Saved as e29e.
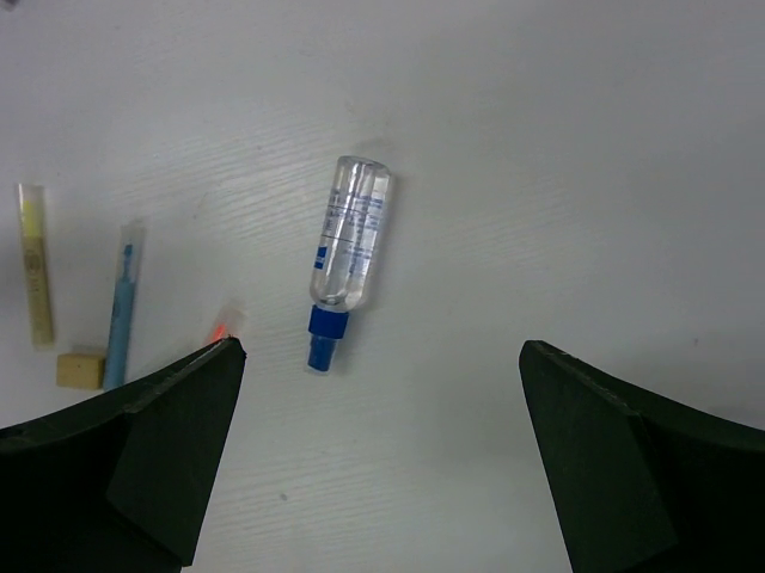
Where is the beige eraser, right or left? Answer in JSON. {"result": "left"}
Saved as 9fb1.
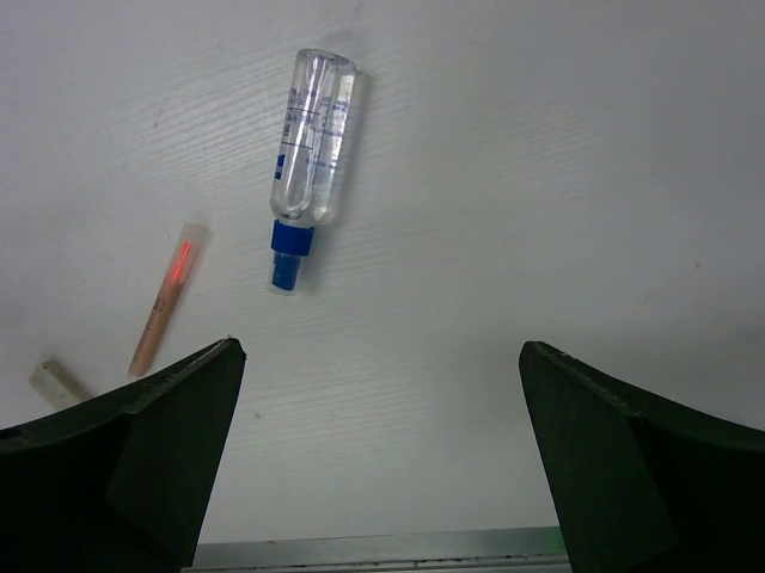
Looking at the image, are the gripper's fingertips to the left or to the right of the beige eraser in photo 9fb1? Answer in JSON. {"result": "right"}
